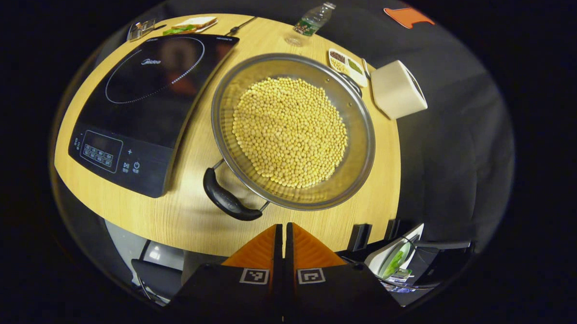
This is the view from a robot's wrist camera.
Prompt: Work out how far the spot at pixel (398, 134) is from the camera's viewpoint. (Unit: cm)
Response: 45.5 cm

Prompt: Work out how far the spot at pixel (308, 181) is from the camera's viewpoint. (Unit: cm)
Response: 23.9 cm

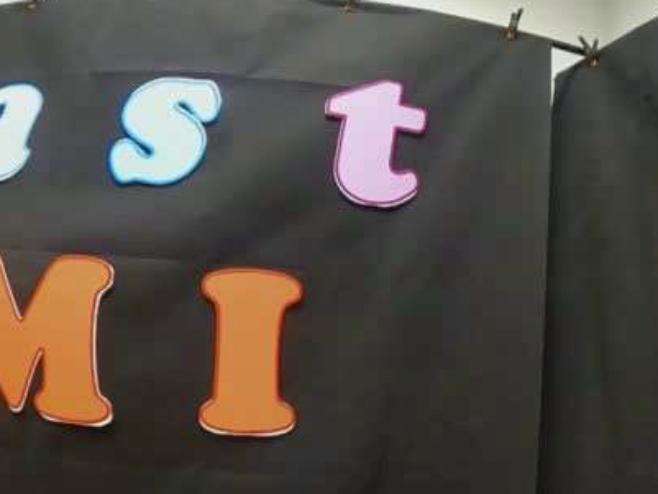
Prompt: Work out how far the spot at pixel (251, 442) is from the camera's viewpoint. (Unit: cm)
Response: 76.2 cm

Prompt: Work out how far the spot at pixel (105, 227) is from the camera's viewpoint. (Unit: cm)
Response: 78.5 cm

